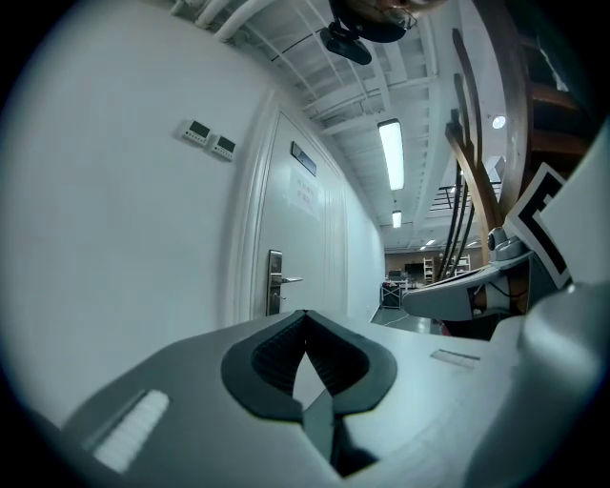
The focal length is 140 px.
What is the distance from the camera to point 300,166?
0.830m

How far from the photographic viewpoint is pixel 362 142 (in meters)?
1.465

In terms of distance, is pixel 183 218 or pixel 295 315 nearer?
pixel 295 315

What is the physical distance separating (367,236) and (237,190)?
219.7 cm

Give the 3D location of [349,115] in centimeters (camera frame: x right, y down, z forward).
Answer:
(43.3, -125.1, 112.2)

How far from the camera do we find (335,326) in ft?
0.264

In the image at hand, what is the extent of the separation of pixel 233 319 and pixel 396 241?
4.670 m

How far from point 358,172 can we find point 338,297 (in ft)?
6.115

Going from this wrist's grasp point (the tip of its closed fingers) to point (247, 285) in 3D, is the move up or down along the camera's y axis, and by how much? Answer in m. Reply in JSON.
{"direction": "down", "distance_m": 0.101}

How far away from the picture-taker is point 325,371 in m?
0.077

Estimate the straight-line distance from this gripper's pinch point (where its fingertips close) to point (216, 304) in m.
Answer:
0.419

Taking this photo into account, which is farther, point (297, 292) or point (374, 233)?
point (374, 233)

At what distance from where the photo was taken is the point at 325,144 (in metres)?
1.207

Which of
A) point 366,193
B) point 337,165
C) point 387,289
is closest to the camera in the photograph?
point 337,165

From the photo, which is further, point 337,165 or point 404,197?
point 404,197

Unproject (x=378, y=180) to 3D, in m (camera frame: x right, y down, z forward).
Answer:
(1.232, -1.036, 2.164)

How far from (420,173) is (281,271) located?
8.436 ft

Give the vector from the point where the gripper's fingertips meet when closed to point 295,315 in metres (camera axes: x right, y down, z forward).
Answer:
(-0.015, 0.000, -0.014)

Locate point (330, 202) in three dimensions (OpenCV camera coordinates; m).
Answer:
(0.201, -0.322, 1.138)

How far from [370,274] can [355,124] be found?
2.137 metres

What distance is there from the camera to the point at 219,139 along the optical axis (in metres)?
0.401

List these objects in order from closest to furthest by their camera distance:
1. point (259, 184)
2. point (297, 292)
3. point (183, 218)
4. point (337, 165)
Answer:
point (183, 218) → point (259, 184) → point (297, 292) → point (337, 165)

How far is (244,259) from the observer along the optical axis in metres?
0.481

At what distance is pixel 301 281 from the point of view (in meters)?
0.755

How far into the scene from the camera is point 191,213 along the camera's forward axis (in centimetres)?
34.4

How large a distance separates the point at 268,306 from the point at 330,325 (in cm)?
54.2

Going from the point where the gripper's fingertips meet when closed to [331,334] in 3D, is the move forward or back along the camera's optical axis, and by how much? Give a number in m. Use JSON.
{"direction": "back", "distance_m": 0.034}
